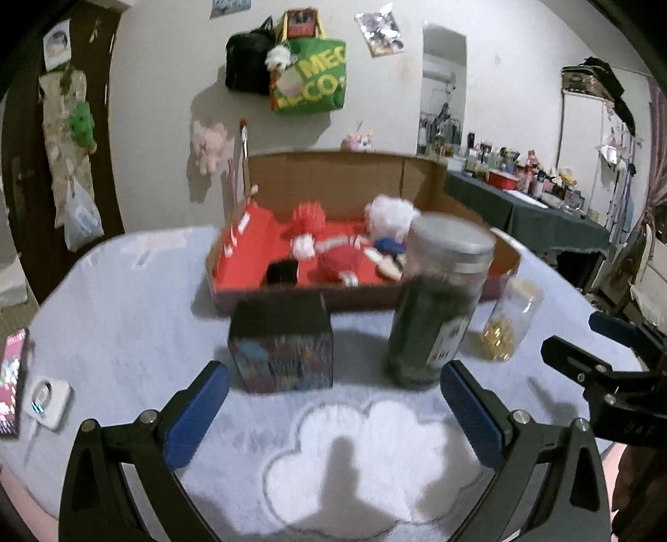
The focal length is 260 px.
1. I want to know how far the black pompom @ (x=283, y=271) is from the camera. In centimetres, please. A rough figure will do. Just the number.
28
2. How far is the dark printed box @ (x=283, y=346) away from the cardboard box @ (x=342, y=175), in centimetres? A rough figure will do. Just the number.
36
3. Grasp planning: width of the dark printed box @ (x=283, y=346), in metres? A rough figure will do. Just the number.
0.07
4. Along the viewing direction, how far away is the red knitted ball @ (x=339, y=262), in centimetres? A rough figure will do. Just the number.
29
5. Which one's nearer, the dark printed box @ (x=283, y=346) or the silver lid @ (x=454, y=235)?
silver lid
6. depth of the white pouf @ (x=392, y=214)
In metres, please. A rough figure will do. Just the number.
0.38
